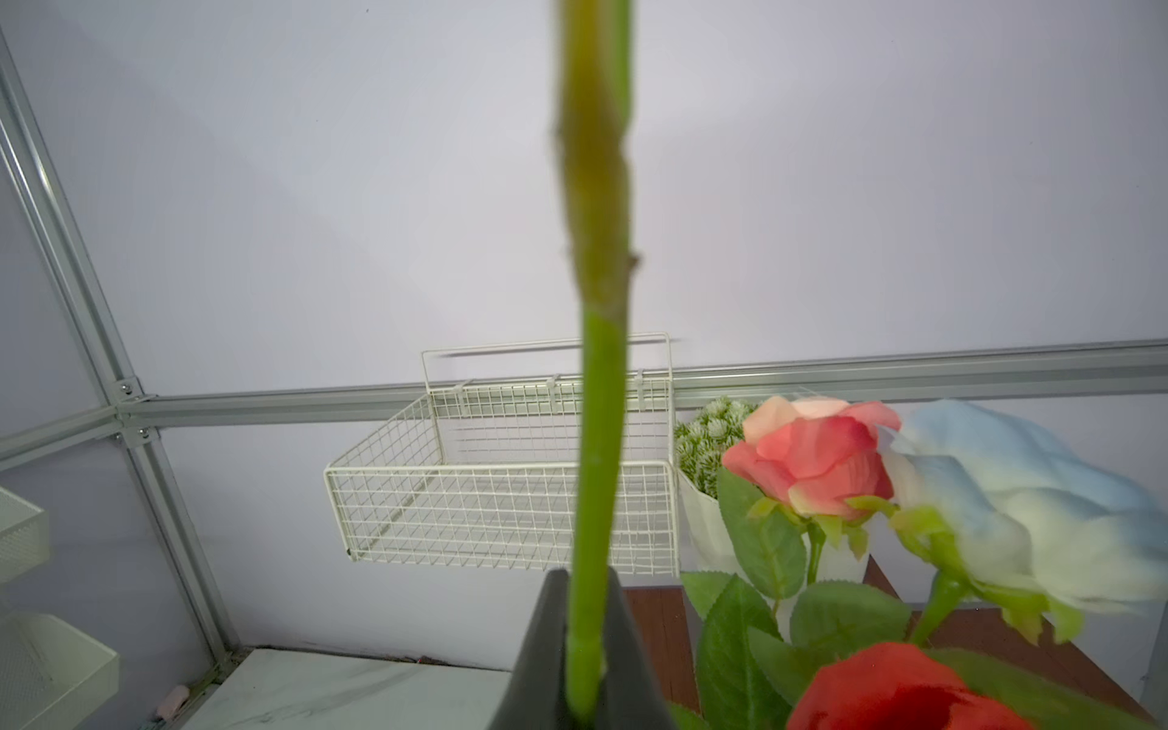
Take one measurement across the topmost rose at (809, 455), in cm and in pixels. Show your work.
Physical size: about 5.1 cm
Opposite edges: (803, 514), (816, 397)
Size in pixels = sqrt((816 - 803)^2 + (514 - 397)^2) = 118 px
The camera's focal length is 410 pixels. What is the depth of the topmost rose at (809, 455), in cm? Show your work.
Depth = focal length * physical size / size in pixels = 410 * 5.1 / 118 = 17.7 cm
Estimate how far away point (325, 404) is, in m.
0.491
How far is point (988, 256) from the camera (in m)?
0.333
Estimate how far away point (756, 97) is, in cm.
33.6
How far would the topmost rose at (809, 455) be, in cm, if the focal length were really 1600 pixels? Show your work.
Depth = focal length * physical size / size in pixels = 1600 * 5.1 / 118 = 69.2 cm
